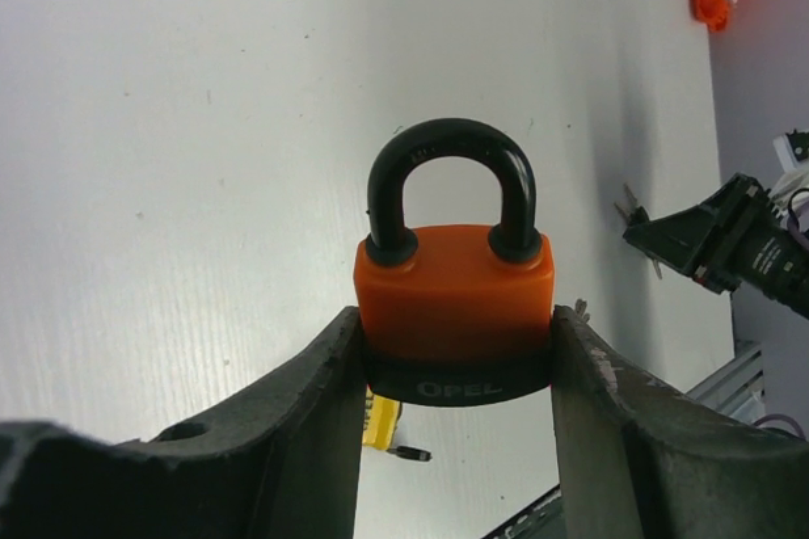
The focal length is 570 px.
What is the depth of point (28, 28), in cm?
24.3
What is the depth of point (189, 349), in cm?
28.6
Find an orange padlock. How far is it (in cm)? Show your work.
Pixel: (455, 289)
Endpoints: (355, 262), (553, 262)
Size in the image = 553 - 355 = 198 px
True size ~ 4.3 cm
Distance from the camera = focal length * true size / size in the image = 570 * 4.3 / 198 = 12.4 cm
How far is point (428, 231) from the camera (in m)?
0.131
